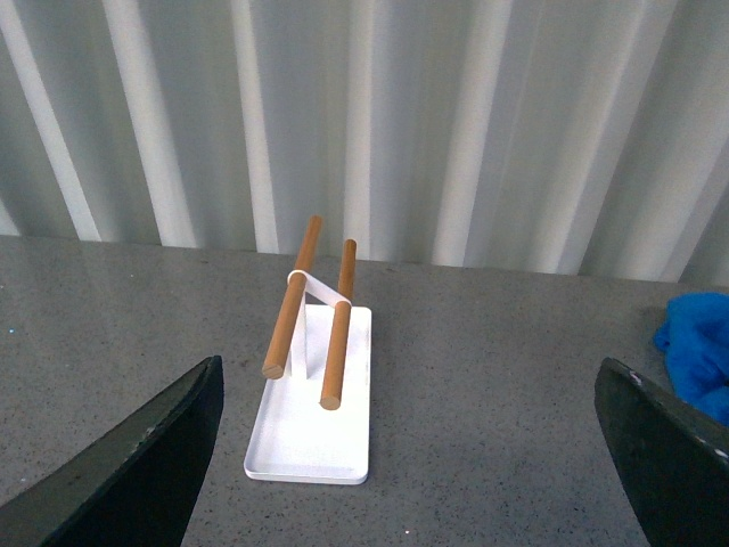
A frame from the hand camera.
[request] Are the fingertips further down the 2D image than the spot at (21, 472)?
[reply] No.
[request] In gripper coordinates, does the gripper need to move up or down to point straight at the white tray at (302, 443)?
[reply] Down.
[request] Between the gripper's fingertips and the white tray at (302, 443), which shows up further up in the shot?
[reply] The gripper's fingertips.
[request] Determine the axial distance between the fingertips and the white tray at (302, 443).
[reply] Roughly 0.207 meters.
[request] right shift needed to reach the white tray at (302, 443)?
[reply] no
